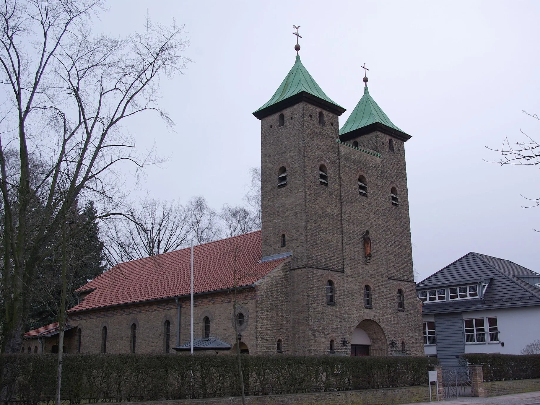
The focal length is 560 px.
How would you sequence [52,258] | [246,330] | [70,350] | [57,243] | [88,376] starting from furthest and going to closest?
[70,350] > [52,258] > [246,330] > [57,243] > [88,376]

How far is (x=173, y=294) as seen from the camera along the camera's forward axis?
1074 inches

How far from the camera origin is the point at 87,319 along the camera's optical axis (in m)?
33.3

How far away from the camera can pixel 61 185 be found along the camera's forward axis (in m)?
17.8

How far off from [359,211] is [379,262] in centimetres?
272

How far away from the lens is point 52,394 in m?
14.4

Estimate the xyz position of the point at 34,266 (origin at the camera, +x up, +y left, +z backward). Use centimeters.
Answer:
(-199, 732, -1735)

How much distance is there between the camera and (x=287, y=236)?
983 inches

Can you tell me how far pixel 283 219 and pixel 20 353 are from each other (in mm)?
13390

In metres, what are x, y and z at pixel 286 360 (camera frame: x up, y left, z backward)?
(-5.23, -0.53, -18.57)

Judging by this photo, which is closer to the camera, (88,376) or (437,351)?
(88,376)

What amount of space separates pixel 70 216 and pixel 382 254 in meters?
15.6

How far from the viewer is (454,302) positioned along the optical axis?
119ft

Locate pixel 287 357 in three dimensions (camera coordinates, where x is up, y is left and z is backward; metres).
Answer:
(-5.16, -0.58, -18.65)

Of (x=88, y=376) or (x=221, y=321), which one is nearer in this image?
(x=88, y=376)

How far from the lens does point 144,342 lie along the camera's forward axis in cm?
2860

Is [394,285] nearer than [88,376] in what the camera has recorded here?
No

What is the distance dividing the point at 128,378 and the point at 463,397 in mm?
15035

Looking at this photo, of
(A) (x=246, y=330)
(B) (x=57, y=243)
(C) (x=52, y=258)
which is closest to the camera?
(B) (x=57, y=243)

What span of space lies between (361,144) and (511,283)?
12.6m

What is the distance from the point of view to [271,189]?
1039 inches

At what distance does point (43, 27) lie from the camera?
17.9 meters

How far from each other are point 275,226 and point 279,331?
485cm
